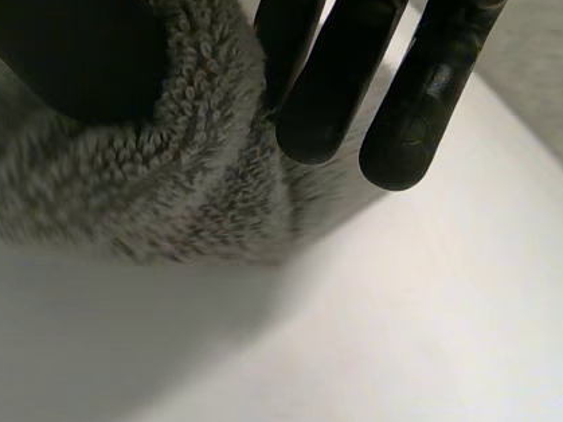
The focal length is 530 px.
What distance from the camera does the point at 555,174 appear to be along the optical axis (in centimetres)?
55.8

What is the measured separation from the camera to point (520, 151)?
0.522m

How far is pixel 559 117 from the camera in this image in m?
0.598

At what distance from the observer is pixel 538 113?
0.609 metres

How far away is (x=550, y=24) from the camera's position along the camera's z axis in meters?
0.584
